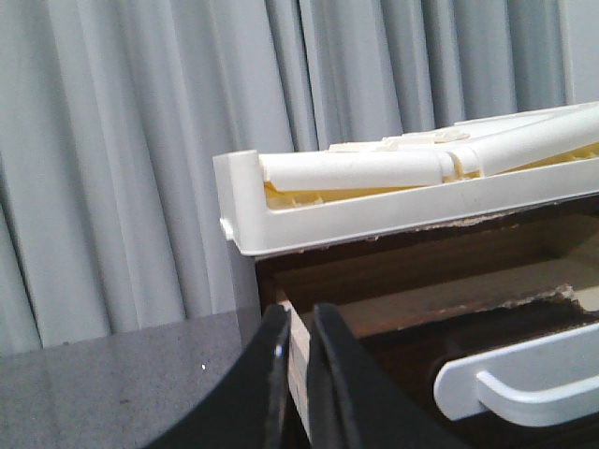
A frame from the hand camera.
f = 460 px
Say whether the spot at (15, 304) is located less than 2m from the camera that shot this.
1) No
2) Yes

2

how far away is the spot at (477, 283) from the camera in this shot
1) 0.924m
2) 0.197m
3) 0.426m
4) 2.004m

3

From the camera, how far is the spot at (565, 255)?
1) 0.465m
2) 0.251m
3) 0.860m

1

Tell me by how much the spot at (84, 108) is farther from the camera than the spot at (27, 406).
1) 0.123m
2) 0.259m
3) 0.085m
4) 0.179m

4

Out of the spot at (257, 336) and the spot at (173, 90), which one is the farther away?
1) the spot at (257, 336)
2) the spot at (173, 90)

2

